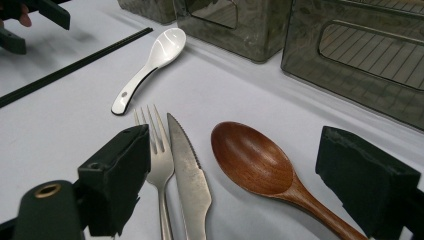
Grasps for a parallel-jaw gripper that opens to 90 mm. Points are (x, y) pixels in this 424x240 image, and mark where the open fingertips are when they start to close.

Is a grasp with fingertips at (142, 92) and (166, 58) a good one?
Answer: No

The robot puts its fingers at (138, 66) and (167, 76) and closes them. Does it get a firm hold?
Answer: Yes

